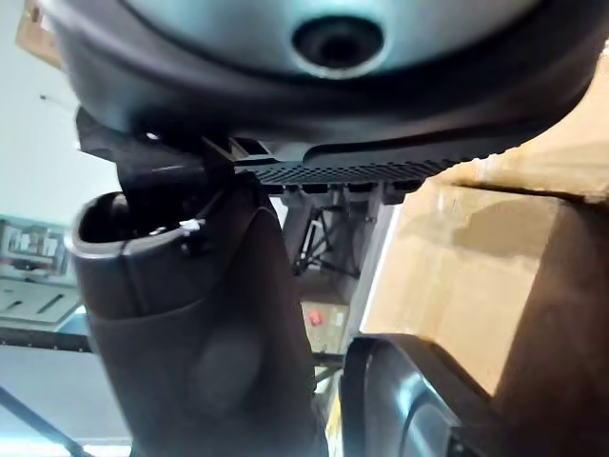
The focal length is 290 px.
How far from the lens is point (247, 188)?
0.067 metres

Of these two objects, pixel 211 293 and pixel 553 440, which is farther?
pixel 553 440

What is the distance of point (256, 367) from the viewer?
2.58 inches

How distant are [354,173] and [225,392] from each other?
0.064 metres

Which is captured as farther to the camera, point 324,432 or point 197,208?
point 324,432

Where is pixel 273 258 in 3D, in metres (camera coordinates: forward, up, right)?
(0.070, -0.006, -0.009)

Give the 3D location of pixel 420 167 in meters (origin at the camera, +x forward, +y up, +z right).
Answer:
(0.076, 0.017, 0.029)

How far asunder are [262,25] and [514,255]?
0.482 feet

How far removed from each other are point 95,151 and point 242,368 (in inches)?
2.15

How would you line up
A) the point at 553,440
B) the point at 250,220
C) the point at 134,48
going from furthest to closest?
the point at 553,440 > the point at 250,220 > the point at 134,48

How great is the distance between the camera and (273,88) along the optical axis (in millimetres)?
47

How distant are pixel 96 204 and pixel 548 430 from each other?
0.572ft

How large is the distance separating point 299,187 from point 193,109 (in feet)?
0.193

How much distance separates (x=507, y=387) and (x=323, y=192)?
0.121 m

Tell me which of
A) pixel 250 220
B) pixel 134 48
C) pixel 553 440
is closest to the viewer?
pixel 134 48

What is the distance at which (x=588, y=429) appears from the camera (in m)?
0.107

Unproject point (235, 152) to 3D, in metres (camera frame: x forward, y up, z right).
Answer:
(0.064, 0.018, -0.017)

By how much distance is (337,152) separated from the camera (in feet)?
0.218

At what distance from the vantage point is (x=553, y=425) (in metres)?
0.116

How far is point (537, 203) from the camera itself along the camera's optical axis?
0.132 meters

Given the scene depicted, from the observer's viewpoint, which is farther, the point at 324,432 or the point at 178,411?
the point at 324,432

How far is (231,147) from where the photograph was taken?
2.40 inches

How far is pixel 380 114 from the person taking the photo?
0.162 ft
